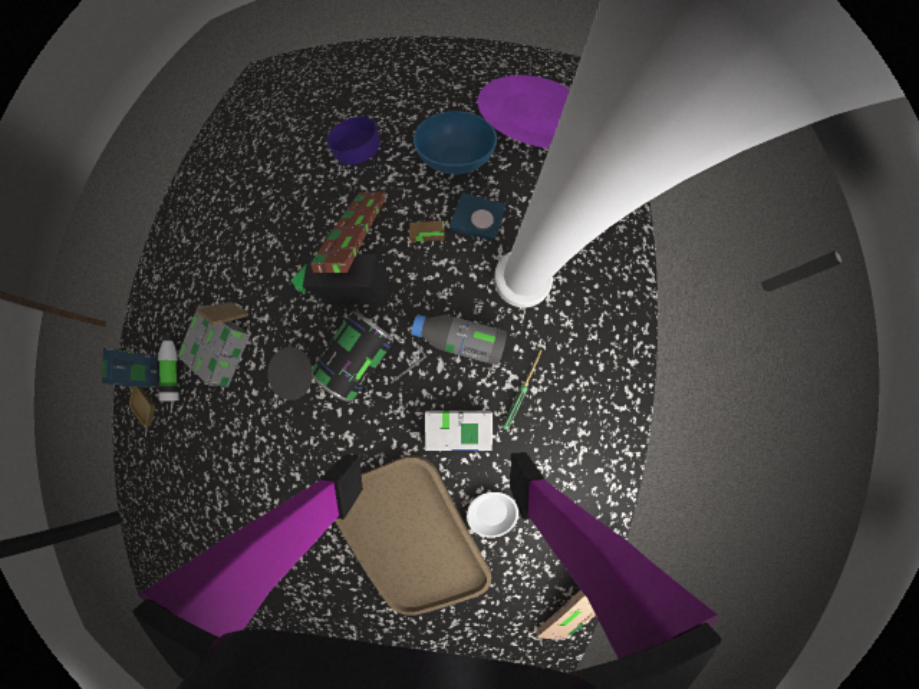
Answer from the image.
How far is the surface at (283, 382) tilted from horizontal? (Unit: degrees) 0°
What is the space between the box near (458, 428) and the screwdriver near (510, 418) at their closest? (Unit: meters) 0.02 m
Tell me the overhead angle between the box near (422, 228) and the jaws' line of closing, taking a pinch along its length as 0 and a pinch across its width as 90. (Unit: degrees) 1°
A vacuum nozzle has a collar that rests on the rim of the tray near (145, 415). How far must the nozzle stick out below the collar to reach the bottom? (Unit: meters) 0.01 m
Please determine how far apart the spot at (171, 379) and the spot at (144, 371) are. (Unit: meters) 0.09 m
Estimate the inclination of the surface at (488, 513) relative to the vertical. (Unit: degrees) 90°
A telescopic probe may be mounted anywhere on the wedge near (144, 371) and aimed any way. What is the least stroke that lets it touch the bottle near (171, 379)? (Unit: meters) 0.04 m
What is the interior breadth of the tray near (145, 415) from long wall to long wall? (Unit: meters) 0.05 m
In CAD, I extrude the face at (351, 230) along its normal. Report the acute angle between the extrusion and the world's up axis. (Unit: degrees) 32°
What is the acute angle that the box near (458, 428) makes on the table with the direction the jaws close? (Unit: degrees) 2°
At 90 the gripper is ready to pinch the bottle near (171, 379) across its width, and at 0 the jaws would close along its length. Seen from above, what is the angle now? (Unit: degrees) 84°
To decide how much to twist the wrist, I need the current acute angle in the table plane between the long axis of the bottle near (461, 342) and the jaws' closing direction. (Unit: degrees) 17°
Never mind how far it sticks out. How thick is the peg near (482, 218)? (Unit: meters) 0.04 m
